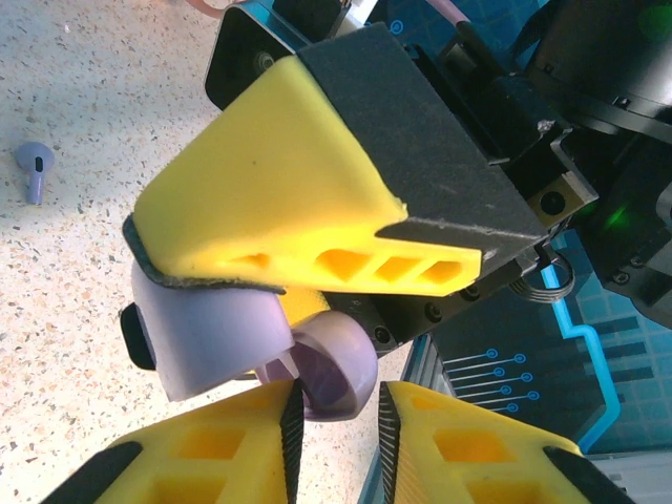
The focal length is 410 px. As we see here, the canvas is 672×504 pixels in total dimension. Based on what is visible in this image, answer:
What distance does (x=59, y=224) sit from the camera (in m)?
0.214

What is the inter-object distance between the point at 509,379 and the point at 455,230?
0.697 metres

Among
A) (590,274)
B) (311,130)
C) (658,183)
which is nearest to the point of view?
(311,130)

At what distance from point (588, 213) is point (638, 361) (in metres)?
0.551

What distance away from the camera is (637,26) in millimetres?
131

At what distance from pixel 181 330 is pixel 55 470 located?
17.6cm

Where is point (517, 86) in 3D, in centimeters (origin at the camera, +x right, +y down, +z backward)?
(4.5, -4.1, -10.1)

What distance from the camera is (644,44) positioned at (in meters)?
0.132

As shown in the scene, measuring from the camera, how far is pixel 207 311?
6.5cm

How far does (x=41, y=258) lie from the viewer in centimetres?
20.2

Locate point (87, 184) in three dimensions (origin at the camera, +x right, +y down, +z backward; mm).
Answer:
(-144, -39, -235)

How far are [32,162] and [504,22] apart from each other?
540mm

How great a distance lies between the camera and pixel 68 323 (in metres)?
0.204

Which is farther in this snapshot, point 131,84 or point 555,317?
point 555,317

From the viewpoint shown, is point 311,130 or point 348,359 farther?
point 348,359

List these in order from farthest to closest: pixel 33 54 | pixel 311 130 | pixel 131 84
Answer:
pixel 131 84, pixel 33 54, pixel 311 130

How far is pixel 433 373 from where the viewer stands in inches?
25.79

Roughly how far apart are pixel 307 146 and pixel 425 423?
0.165ft

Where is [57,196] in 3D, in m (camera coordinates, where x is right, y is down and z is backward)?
(-0.150, -0.029, -0.218)

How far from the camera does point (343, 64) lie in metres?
0.071

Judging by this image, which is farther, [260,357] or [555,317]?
[555,317]

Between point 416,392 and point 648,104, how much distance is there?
13.7 centimetres

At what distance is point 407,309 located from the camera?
0.434 ft
